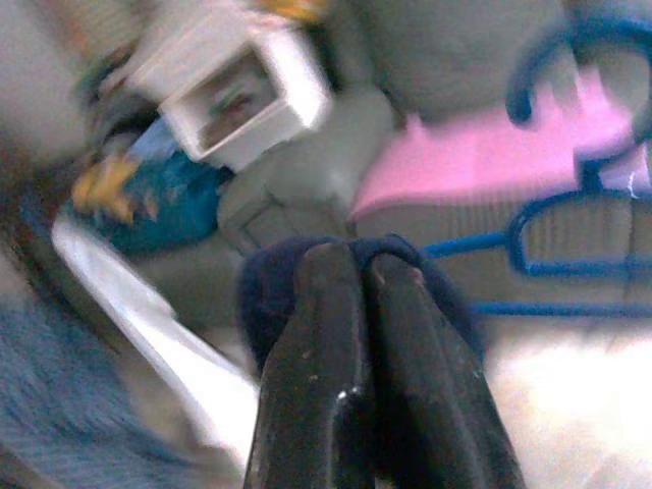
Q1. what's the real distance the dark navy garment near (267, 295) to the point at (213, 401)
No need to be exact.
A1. 0.77 m

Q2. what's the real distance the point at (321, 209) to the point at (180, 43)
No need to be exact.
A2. 0.52 m

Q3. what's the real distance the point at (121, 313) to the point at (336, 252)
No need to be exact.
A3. 0.76 m

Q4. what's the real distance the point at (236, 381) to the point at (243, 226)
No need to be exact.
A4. 0.40 m

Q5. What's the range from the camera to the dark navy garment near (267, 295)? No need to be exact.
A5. 0.11 m

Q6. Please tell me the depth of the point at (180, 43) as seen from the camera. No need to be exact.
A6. 0.97 m

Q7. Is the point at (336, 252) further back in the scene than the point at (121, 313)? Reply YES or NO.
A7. NO

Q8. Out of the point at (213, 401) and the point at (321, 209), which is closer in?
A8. the point at (213, 401)

